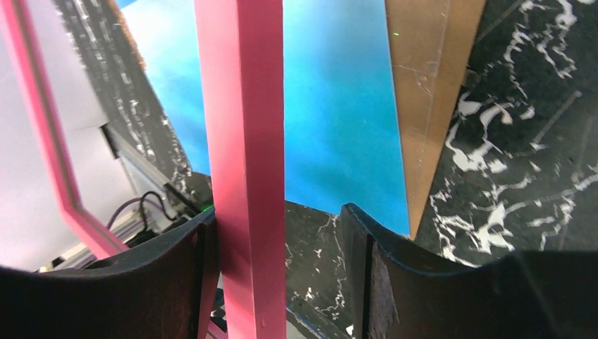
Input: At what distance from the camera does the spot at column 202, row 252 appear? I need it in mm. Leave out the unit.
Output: 103
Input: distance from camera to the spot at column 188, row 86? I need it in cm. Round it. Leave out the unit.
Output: 30
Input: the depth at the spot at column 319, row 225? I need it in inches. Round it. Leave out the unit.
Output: 11
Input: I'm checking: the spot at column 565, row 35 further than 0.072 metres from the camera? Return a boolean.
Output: true
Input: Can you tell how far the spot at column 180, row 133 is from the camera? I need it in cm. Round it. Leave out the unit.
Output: 37
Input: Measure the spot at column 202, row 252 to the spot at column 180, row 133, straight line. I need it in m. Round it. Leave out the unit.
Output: 0.30
